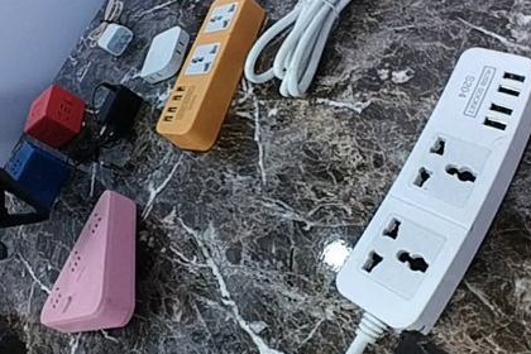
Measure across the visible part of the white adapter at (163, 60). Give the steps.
True size ≈ 7.2 cm
Edge pixels: (156, 82), (177, 25)
Apparent size = √((177 − 156)² + (82 − 25)²) = 61 px
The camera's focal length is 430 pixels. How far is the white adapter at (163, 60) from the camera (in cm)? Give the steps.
Depth = focal length × true size / apparent size = 430 × 7.2 / 61 = 50.8 cm
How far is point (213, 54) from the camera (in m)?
0.387
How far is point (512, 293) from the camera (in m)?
0.170
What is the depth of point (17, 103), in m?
0.779
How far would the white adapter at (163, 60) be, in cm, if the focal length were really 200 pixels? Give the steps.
Depth = focal length × true size / apparent size = 200 × 7.2 / 61 = 23.6 cm
